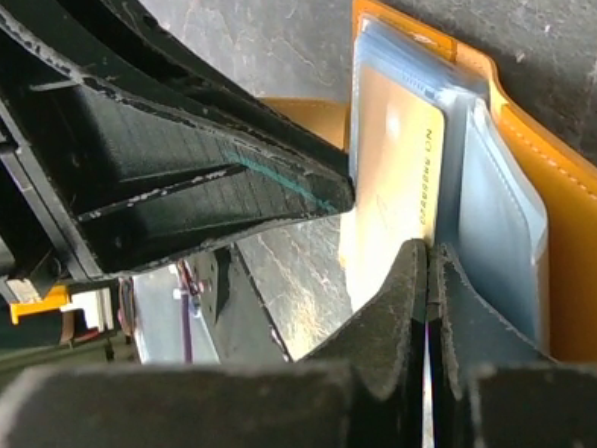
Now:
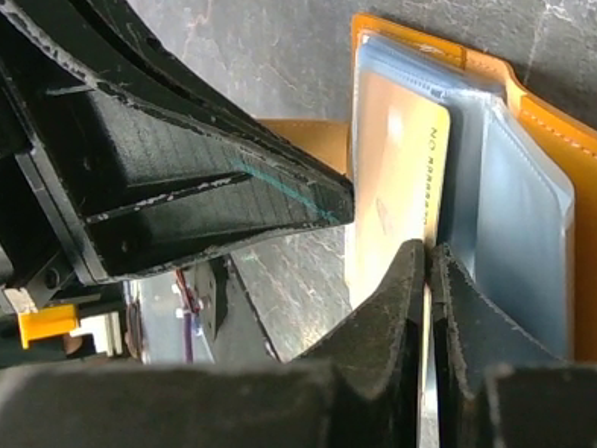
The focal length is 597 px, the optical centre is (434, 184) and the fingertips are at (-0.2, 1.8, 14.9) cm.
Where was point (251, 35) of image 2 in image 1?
[262, 6]
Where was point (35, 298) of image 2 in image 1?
[39, 288]
